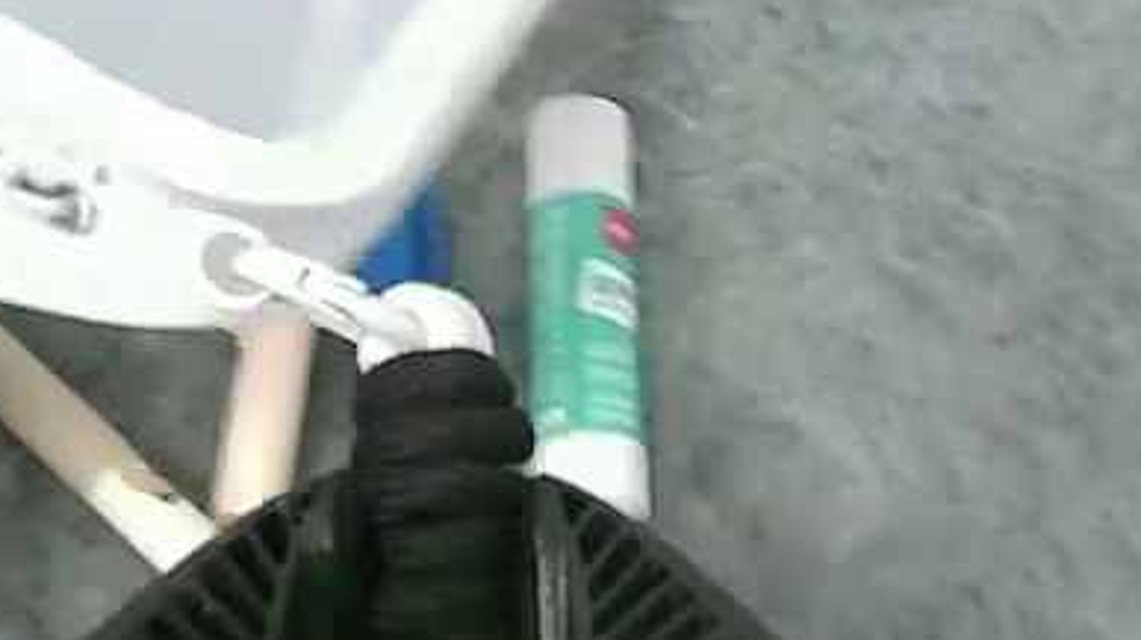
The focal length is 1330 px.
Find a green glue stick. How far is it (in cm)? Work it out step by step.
Position in the image: (588, 302)
Opposite edges: (530, 310), (639, 305)
Apparent size = √((639 - 530)² + (310 - 305)²) = 109 px
Actual size ≈ 2.0 cm
Depth = focal length · actual size / apparent size = 1330 · 2.0 / 109 = 24.4 cm
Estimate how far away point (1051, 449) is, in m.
0.251
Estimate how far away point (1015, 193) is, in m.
0.272
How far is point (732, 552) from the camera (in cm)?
23.5
